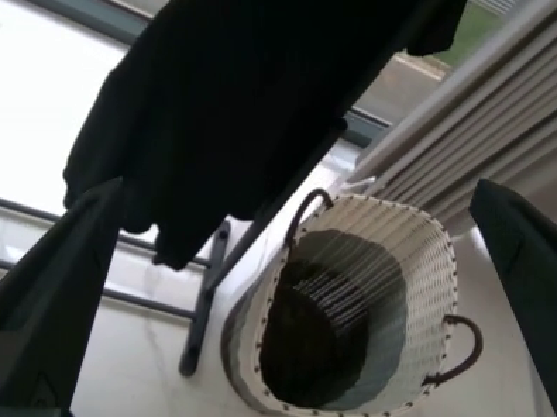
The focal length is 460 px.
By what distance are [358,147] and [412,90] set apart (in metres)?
0.259

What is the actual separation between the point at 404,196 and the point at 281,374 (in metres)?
0.663

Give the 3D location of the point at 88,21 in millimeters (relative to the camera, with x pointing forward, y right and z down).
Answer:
(1254, -538, -529)

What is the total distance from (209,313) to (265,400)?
0.432 m

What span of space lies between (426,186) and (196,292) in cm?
75.1

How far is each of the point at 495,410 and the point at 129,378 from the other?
1.092m

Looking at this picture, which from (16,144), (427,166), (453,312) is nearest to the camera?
(453,312)

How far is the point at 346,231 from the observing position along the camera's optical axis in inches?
41.06

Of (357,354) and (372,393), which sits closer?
(372,393)

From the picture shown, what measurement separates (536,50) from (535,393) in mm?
1073

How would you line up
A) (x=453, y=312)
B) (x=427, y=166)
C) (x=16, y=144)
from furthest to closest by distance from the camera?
(x=427, y=166) > (x=16, y=144) > (x=453, y=312)

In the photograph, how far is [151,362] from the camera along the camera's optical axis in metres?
1.044

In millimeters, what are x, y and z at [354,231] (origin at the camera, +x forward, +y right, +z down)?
(1045, 172, 52)

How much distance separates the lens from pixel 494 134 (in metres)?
1.187

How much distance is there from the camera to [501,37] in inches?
40.32

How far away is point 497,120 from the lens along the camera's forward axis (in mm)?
1150

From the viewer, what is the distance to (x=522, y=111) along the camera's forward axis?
1.118 meters

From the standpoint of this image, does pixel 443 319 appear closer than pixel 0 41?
Yes

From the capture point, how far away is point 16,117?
43.79 inches

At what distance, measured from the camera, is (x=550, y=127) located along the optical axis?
1129 mm

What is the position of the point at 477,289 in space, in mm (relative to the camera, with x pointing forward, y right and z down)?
(1565, 671, 273)

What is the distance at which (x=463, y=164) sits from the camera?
1.286m

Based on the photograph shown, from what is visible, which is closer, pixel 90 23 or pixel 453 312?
pixel 453 312
